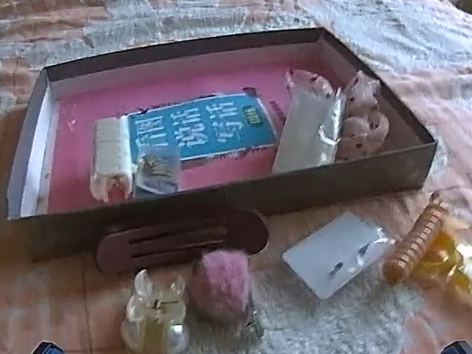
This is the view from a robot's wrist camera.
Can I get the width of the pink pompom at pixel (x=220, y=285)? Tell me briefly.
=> That'd be about 4 centimeters.
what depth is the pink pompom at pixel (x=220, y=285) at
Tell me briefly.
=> The depth is 25 centimeters.
